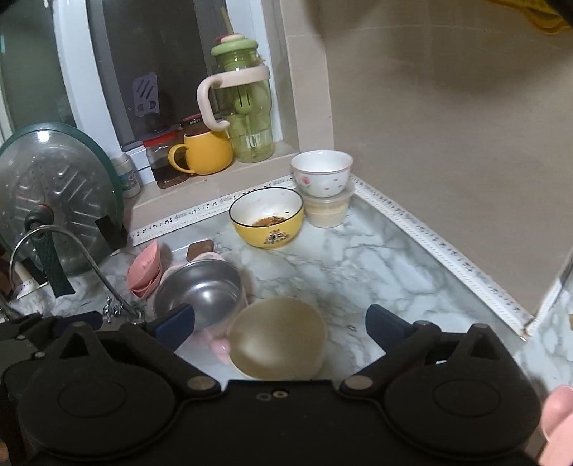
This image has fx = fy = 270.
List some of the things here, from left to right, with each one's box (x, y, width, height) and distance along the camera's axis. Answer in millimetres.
1. metal faucet: [102, 296, 20, 28]; 372 mm
2. pink bowl: [127, 240, 34, 51]; 423 mm
3. glass jar: [143, 130, 46, 59]; 429 mm
4. stainless steel bowl: [153, 260, 93, 72]; 378 mm
5. yellow mug: [168, 131, 65, 44]; 457 mm
6. glass jar: [180, 114, 30, 29]; 432 mm
7. beige bowl: [228, 297, 99, 83]; 278 mm
8. yellow bowl: [229, 187, 75, 62]; 512 mm
9. white floral bowl: [291, 150, 62, 48]; 417 mm
10. clear plastic food container: [300, 181, 55, 47]; 485 mm

